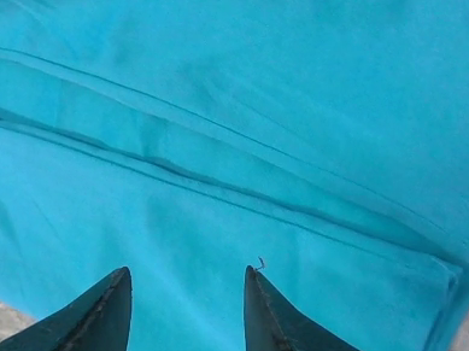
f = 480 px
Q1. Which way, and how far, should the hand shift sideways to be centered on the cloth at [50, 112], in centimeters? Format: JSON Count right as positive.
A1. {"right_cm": -8.1}

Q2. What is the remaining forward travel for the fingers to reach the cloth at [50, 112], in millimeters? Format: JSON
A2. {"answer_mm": 134}

